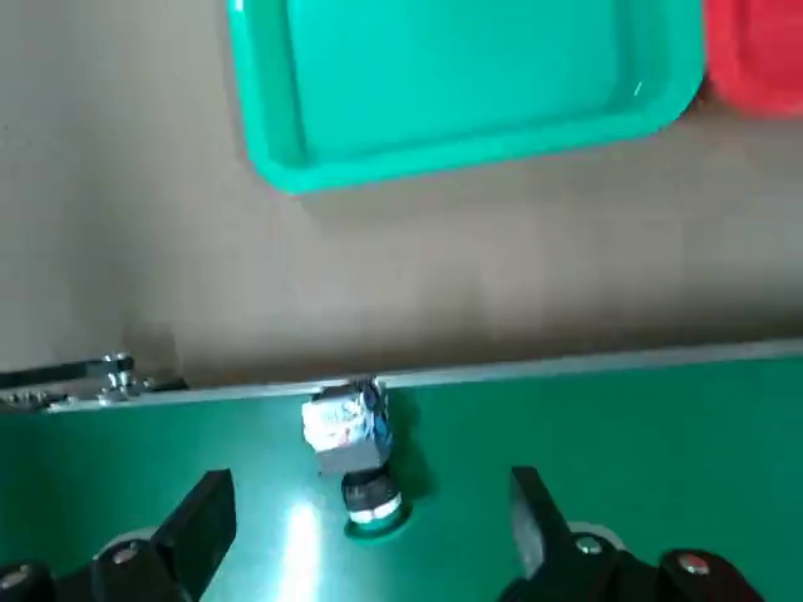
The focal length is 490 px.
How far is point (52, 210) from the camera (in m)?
0.384
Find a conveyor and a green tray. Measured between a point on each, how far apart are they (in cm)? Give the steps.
Conveyor: at (565, 427), depth ≈ 24.4 cm
Green tray: at (463, 77), depth ≈ 30.4 cm
Gap in the image plane ≈ 20.9 cm
Depth gap = 30.4 − 24.4 = 6.0 cm
Straight-line distance = √(gap in the image plane² + depth gap²) = √(20.9² + 6.0²) = 21.7 cm
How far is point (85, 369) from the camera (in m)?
0.335
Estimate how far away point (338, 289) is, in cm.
33.6
